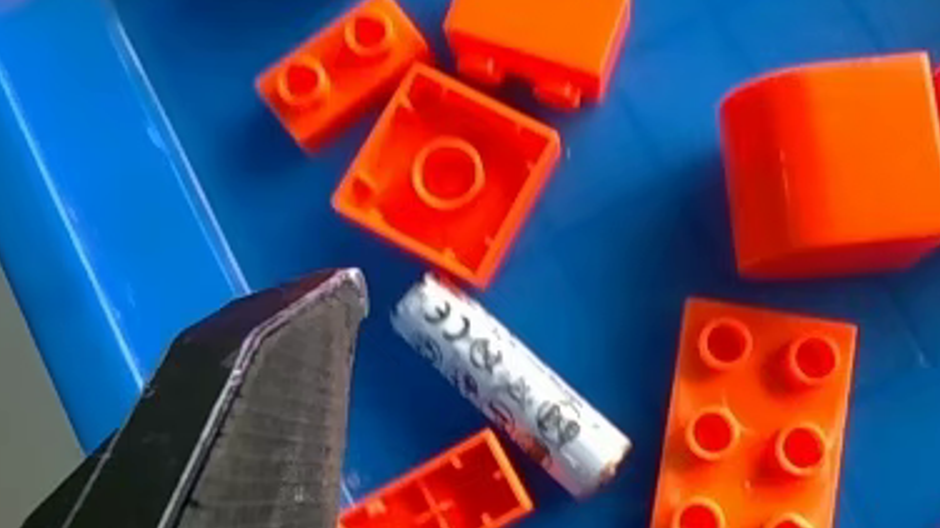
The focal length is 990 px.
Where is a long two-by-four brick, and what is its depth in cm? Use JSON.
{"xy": [743, 486], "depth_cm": 16.4}
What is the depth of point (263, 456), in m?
0.074
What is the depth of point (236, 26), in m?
0.193
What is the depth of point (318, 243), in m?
0.183
